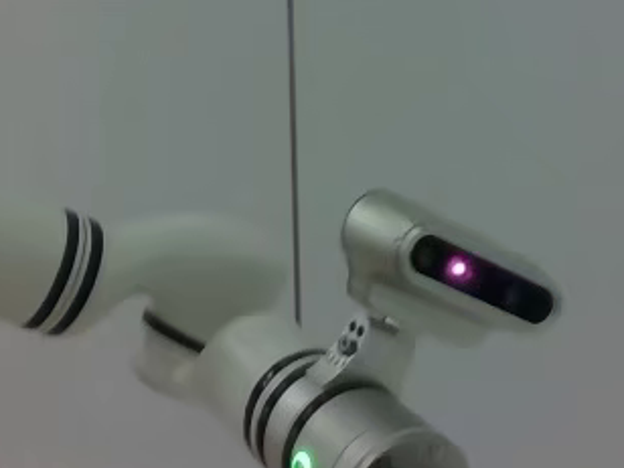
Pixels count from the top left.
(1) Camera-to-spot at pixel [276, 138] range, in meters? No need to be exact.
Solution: About 0.75 metres
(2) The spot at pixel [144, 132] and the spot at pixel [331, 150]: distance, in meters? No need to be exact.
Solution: About 0.11 metres
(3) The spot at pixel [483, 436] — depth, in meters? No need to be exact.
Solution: About 0.77 metres
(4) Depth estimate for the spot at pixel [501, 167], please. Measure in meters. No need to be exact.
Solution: About 0.77 metres
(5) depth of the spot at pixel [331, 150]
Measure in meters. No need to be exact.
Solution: About 0.75 metres
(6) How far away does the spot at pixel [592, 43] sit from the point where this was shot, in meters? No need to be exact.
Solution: About 0.78 metres
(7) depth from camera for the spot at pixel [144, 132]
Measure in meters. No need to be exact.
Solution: About 0.74 metres
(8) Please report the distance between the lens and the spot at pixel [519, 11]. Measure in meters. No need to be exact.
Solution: About 0.77 metres
